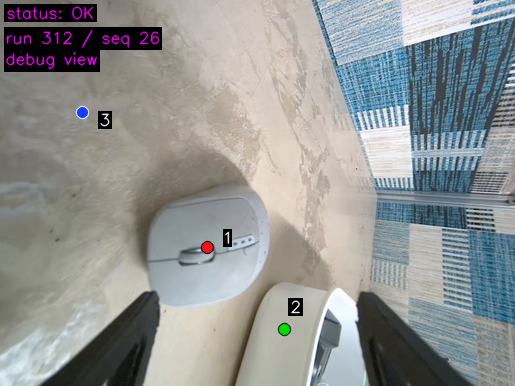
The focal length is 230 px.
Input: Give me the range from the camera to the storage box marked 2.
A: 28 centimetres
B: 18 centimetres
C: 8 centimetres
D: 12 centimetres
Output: B: 18 centimetres
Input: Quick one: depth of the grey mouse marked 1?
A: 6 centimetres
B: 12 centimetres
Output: B: 12 centimetres
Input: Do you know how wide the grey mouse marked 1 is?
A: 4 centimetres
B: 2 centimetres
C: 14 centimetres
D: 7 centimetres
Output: D: 7 centimetres
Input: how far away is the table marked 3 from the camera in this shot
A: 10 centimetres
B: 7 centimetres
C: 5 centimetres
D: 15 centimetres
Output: A: 10 centimetres
